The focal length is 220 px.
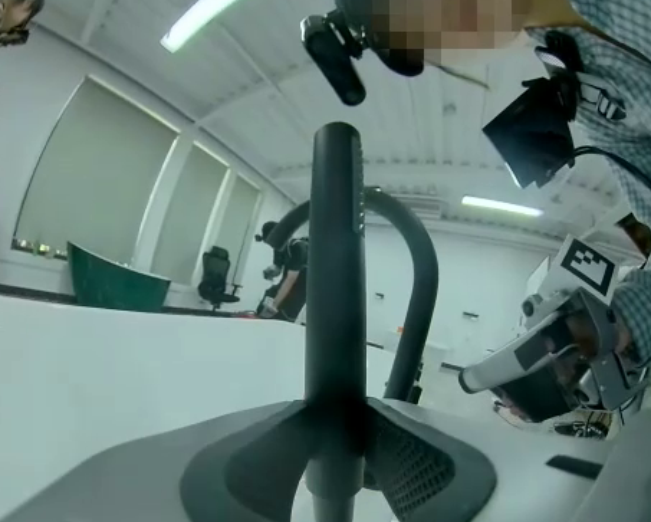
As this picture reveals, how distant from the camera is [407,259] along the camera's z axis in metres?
4.23

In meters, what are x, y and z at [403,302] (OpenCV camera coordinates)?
(1.540, 0.806, 4.088)

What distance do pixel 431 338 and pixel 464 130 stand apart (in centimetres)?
344.3

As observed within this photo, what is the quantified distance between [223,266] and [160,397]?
3174 millimetres

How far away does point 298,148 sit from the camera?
133.60 inches

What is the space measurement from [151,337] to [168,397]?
0.20 metres

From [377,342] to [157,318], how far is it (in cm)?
413.9

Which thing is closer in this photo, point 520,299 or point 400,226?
point 400,226

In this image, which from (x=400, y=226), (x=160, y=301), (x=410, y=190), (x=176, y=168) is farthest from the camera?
(x=410, y=190)

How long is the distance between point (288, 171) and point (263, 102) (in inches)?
60.09

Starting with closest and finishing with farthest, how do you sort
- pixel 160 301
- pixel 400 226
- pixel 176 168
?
pixel 400 226
pixel 160 301
pixel 176 168

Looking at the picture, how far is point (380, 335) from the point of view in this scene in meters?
4.12

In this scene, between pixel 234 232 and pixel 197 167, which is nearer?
pixel 197 167

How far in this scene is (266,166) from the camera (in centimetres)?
393.3

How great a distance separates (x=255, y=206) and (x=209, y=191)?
104.2cm

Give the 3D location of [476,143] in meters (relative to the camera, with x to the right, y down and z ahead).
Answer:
(1.848, -1.521, 2.259)

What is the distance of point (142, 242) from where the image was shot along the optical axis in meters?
2.46

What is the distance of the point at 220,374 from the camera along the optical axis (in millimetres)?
710

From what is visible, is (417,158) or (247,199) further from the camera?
(247,199)

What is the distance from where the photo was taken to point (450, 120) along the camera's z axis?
210.8cm

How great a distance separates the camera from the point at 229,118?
286.8 centimetres

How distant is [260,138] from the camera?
128.64 inches

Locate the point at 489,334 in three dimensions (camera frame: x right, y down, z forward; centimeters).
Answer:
(304.4, 128.0, 329.0)
